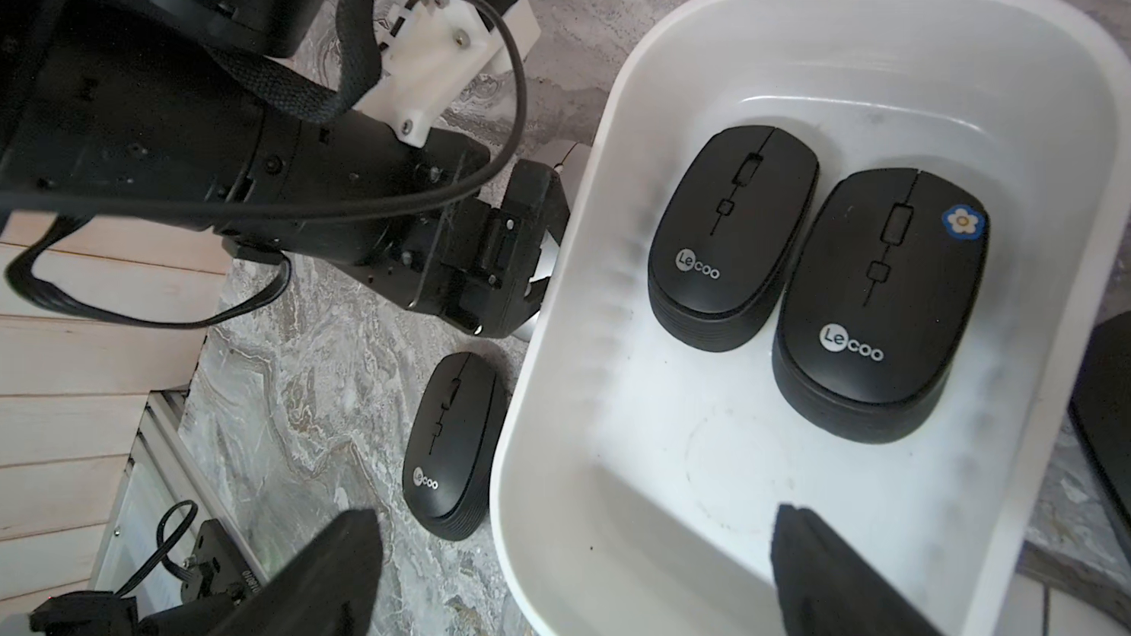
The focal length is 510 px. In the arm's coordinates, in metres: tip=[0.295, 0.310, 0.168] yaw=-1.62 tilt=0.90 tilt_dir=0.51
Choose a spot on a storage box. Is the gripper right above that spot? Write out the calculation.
Storage box: at (1110, 109)
Where the gripper would land: (780, 454)
Gap right in the image ~ 0.107 m
Gap up in the image ~ 0.092 m
Image right, in the arm's axes = (cos(yaw), sin(yaw)) = (cos(-1.62), sin(-1.62)) = (-0.049, -0.999)
Image up, in the arm's axes = (-sin(yaw), cos(yaw)) = (0.999, -0.049)
Move = gap right * image right + gap up * image up = 0.107 * (-0.049, -0.999) + 0.092 * (0.999, -0.049) = (0.087, -0.111) m
Goal = tip + move = (0.295, 0.310) + (0.087, -0.111) = (0.382, 0.199) m
Length of the move = sqrt(0.087**2 + (-0.111)**2) = 0.141 m
Lined up (within 0.02 m)? 0.141 >= 0.02, so no
